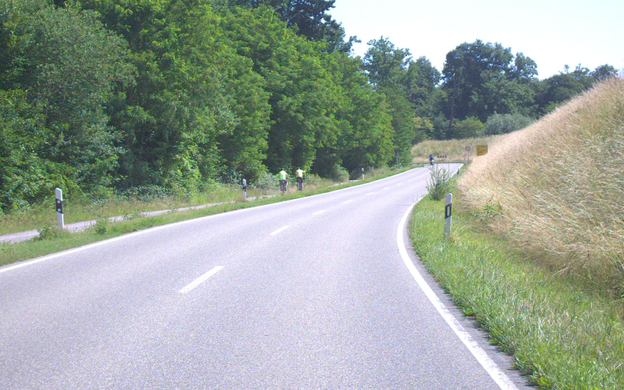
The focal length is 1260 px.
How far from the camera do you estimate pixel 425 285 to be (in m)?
16.4

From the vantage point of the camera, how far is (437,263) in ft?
63.9

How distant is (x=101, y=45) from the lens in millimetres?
48706

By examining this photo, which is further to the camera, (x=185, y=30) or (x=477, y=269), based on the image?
(x=185, y=30)

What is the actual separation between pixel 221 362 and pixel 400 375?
58.5 inches

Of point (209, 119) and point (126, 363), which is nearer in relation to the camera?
point (126, 363)

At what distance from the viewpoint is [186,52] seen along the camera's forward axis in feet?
183

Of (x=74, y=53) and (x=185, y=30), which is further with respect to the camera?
(x=185, y=30)

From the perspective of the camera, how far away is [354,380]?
9110mm

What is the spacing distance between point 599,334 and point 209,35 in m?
47.8

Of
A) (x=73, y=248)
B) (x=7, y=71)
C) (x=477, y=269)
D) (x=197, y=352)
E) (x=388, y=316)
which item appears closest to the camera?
(x=197, y=352)

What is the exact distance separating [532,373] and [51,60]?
4045 cm

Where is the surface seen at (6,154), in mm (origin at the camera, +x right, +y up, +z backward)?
(-10716, 1426, -44062)

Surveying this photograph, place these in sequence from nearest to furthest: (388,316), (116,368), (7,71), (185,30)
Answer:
(116,368) < (388,316) < (7,71) < (185,30)

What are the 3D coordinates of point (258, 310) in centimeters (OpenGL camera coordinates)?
(-57, -121, -1337)

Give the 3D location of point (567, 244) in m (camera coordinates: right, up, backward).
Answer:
(3.85, -0.74, -19.07)

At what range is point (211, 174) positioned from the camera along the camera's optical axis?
227 feet

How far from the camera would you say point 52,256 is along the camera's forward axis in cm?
2020

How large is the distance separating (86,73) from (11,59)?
3901 millimetres

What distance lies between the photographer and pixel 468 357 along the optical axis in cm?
1052

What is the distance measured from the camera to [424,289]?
52.4 feet

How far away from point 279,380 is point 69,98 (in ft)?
138

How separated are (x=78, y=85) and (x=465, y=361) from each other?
4206 centimetres
